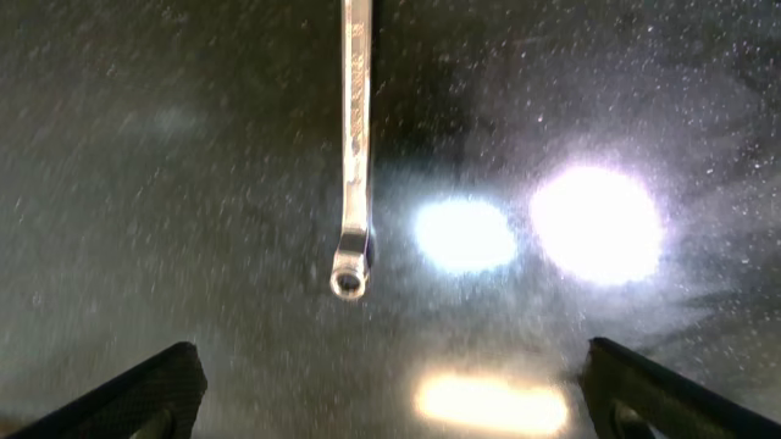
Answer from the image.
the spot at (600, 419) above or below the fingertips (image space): Below
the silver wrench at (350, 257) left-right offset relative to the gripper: Left by 2 cm
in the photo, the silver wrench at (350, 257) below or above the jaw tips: Above
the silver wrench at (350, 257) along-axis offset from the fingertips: 9 cm
